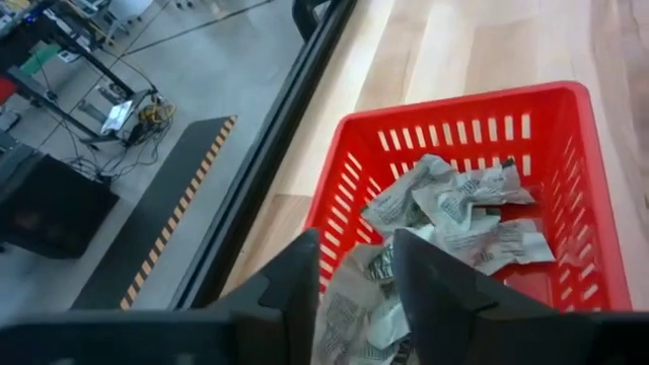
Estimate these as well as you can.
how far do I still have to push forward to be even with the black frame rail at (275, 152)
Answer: Roughly 6.8 inches ahead of the tips.
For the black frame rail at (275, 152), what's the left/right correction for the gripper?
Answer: Looks like 2.1 inches left.
